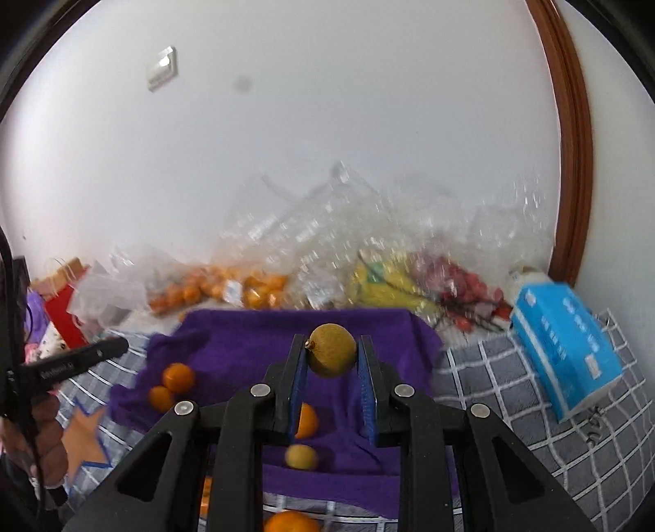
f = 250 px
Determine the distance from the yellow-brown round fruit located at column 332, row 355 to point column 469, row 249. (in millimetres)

325 millimetres

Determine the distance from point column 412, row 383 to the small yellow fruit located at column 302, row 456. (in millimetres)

115 millimetres

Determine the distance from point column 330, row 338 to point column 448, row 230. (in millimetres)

331 millimetres

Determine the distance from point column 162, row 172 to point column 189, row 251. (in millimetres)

190 millimetres

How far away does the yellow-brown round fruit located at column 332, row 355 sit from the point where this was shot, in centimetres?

11.0 centimetres

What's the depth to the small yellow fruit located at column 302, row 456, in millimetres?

166 millimetres

